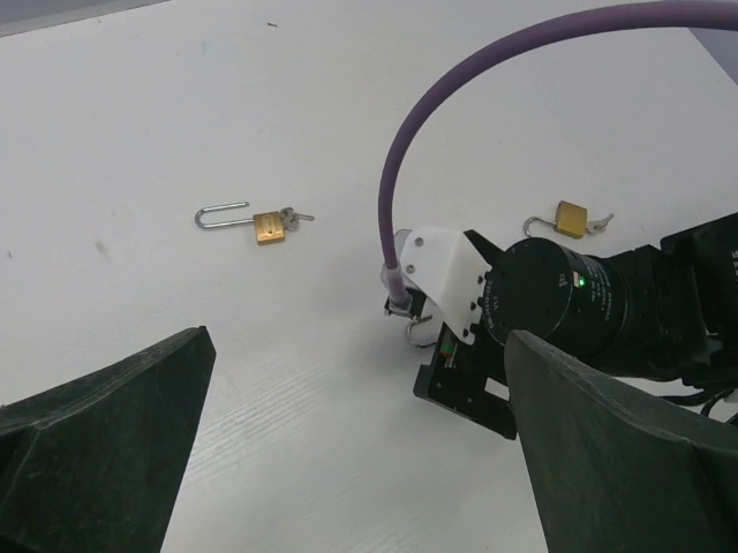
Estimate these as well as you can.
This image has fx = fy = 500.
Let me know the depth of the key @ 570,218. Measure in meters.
0.55
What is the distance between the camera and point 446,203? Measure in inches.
21
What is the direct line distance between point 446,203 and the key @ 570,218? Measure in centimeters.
14
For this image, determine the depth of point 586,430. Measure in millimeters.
91
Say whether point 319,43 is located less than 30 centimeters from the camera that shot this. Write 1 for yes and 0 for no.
0
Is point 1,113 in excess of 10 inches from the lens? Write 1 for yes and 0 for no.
1
